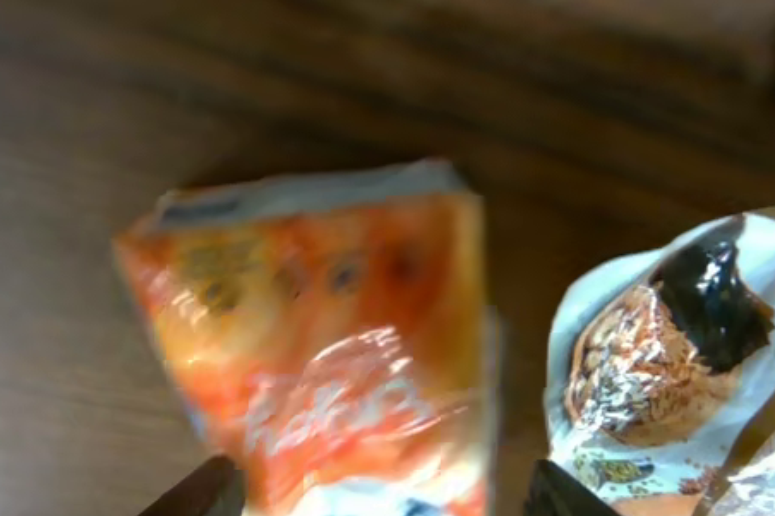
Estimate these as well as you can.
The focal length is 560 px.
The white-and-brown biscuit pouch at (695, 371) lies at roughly 4 inches from the camera.
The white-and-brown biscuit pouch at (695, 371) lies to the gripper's right.
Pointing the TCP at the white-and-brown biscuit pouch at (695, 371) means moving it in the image up.
